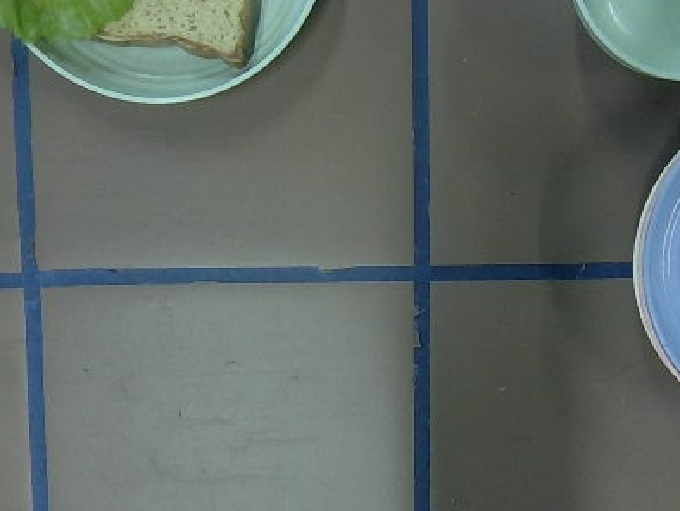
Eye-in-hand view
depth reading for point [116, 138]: 51 cm
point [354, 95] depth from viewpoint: 50 cm
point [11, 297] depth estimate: 51 cm
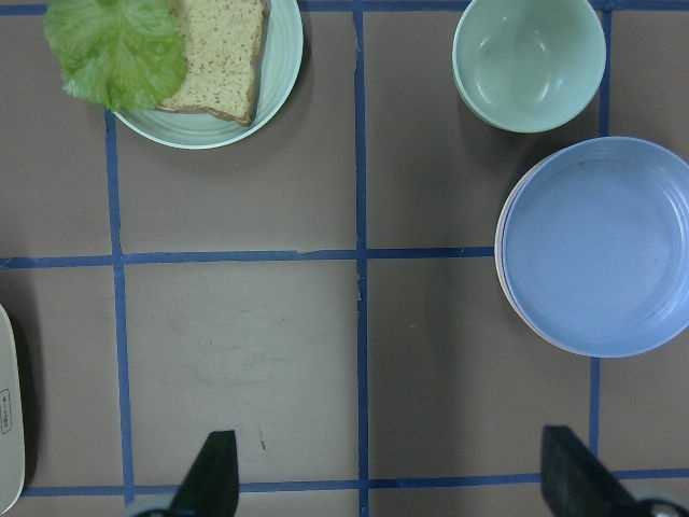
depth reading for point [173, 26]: 45 cm
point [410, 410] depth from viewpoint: 52 cm
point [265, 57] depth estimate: 48 cm
